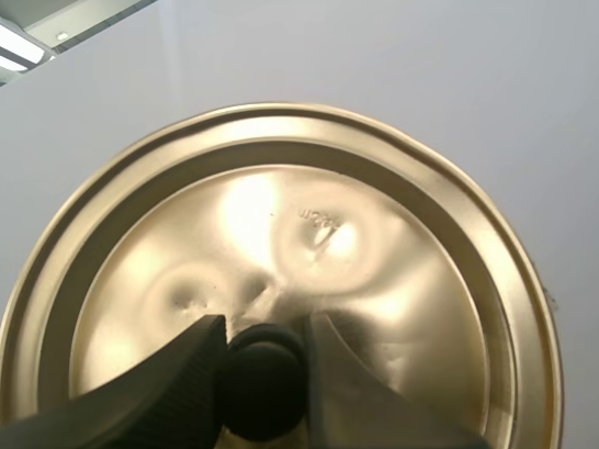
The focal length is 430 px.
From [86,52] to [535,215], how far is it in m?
0.42

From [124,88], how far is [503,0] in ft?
1.09

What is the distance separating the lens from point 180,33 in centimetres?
37.3

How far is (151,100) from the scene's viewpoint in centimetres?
36.1

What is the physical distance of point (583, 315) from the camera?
38.2 centimetres

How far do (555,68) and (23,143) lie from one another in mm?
449

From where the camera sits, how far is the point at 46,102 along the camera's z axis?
36.6 cm

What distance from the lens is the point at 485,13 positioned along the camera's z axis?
0.36 meters

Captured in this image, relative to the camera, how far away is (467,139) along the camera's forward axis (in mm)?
346

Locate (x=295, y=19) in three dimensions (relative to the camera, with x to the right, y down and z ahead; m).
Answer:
(-0.003, -0.178, 0.369)

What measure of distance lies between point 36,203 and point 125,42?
157 mm

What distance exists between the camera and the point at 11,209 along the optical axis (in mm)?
351

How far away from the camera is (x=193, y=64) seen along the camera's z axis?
1.200 feet

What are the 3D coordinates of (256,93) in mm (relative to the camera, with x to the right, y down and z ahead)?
(-36, -109, 358)
